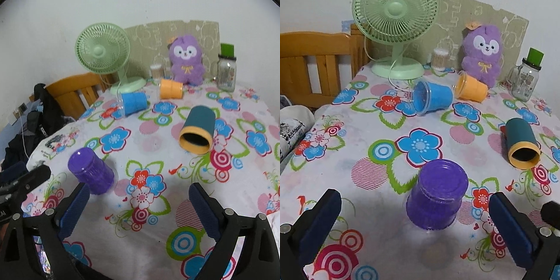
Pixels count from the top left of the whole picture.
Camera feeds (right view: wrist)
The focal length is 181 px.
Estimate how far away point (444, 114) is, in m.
0.407
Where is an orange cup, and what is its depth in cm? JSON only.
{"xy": [471, 88], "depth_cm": 43.1}
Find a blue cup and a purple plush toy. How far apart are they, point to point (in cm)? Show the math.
Blue cup: pixel (432, 97), depth ≈ 36.0 cm
Purple plush toy: pixel (484, 55), depth ≈ 50.4 cm
Difference across the image ≈ 26.4 cm
Depth difference = 50.4 - 36.0 = 14.4 cm
Distance = √(difference across the image² + depth difference²) = √(26.4² + 14.4²) = 30.1 cm
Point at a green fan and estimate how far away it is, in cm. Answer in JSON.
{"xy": [396, 19], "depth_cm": 36.4}
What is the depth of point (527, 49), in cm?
53.7
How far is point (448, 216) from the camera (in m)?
0.191
